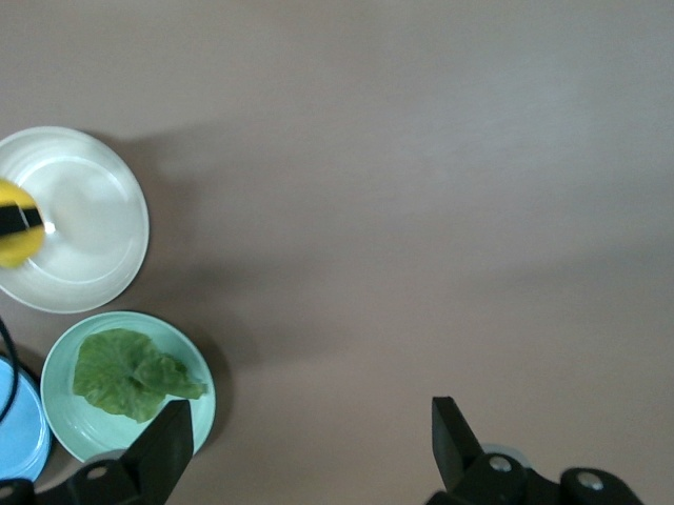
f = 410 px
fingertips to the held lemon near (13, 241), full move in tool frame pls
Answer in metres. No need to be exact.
left: 0.29; up: 0.05; forward: 0.22
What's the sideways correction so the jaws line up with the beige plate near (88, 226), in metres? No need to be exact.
left: 0.26
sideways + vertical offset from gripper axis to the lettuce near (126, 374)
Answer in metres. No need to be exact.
left: 0.22; down: 0.10
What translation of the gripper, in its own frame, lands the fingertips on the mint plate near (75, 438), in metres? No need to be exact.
left: 0.28; down: 0.18; forward: 0.27
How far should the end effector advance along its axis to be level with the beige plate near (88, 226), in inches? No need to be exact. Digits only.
11
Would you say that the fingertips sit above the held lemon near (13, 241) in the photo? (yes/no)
no
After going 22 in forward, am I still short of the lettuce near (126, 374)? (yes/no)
no
